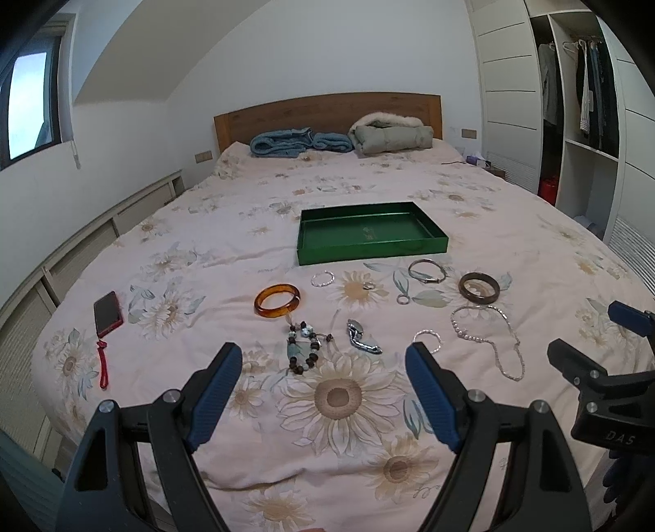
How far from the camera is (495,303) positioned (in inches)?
13.13

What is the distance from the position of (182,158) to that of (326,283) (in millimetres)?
2229

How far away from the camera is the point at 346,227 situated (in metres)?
0.600

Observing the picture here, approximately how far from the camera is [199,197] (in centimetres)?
112.1

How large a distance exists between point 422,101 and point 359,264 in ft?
6.347

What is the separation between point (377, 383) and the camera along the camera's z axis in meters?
0.254

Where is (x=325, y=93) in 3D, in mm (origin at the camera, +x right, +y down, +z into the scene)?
(8, -1431, 1606)

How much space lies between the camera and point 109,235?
114.6 cm

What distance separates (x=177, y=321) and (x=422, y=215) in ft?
1.915

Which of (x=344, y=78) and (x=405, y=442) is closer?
(x=405, y=442)

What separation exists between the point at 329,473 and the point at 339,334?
18.2cm

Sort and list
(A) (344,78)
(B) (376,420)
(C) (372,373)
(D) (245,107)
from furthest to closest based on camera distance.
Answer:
(D) (245,107), (A) (344,78), (C) (372,373), (B) (376,420)

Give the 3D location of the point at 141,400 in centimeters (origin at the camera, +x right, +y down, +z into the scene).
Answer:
(-26.5, 18.0, 26.0)

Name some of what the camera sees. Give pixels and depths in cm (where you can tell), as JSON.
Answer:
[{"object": "wide bed", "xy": [471, 213], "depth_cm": 62.2}, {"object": "green tray", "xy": [371, 252], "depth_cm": 46.4}, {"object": "open wardrobe", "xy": [586, 102]}, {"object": "dark bangle", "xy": [479, 287]}, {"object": "beaded bracelet", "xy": [304, 348]}, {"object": "wooden headboard", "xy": [328, 115], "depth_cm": 167.5}]

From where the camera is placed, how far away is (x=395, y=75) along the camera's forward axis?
148.9 centimetres

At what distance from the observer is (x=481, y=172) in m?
1.076

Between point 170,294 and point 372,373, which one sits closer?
point 372,373

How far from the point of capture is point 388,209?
2.101 ft
